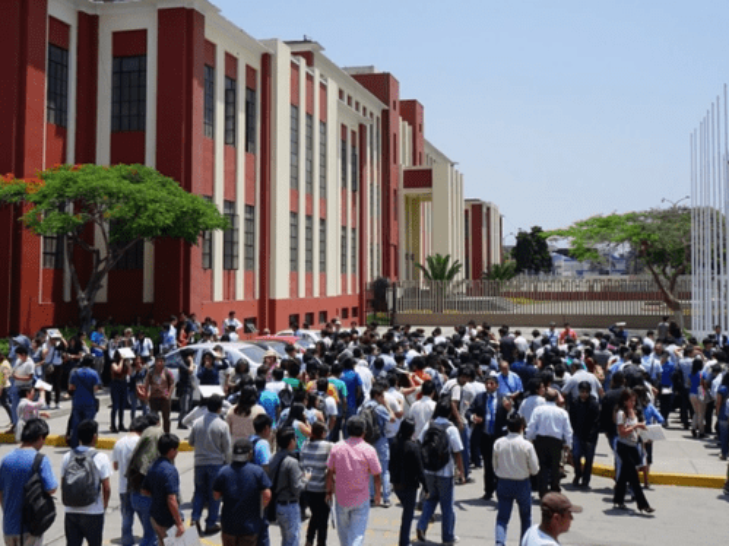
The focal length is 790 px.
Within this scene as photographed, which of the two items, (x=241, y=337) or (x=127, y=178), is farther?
(x=241, y=337)

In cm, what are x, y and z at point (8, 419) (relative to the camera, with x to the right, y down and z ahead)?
(-736, 303, 1662)

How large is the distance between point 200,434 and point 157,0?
68.6 feet

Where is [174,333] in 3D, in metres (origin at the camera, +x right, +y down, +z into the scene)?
(-5.29, 1.69, 22.27)

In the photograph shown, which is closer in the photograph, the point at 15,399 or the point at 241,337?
the point at 15,399

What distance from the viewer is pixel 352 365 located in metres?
12.6

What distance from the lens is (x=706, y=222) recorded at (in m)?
36.2

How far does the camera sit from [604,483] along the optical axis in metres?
11.8

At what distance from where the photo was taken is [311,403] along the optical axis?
9.66 m

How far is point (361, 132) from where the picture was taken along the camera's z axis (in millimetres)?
46308

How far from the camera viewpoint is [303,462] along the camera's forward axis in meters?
8.18

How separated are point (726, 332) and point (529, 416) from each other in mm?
23296

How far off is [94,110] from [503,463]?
21813 millimetres

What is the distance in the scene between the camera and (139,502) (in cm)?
765

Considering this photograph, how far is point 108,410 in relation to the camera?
17.8 metres

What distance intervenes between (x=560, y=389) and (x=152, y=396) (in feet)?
21.9

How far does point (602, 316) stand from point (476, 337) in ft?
83.2

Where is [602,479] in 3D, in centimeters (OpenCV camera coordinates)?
(368, 319, 1215)

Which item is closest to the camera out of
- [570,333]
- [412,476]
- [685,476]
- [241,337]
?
[412,476]

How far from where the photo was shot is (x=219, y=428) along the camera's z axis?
343 inches

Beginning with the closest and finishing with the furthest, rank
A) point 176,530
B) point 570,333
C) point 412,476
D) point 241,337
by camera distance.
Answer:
point 176,530, point 412,476, point 570,333, point 241,337

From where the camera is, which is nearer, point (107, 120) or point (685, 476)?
point (685, 476)

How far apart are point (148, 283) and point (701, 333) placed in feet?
82.3
